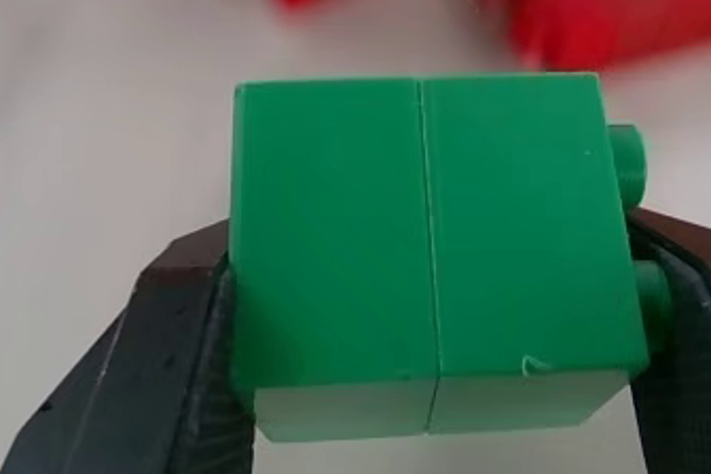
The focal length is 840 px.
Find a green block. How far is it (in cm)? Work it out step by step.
Location: (436, 271)
Edge pixels: (234, 262), (627, 250)
Size in the image = sqrt((627 - 234)^2 + (262 - 250)^2) = 393 px
Real size: about 3.7 cm
Distance = focal length * real size / size in the image = 840 * 3.7 / 393 = 7.9 cm
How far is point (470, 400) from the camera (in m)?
0.083
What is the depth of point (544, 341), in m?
0.075
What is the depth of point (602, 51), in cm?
15.0
